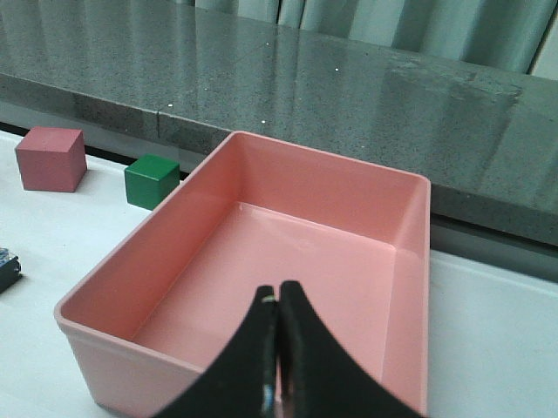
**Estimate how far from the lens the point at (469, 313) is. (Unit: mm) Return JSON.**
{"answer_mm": 456}

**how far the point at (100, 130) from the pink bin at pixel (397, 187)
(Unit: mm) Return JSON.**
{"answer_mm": 411}

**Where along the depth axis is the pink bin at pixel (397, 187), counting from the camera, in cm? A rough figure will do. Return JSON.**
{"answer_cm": 49}

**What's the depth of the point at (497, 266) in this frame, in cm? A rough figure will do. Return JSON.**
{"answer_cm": 53}

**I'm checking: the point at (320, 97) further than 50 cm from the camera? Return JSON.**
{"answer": true}

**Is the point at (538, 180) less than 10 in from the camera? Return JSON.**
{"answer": false}

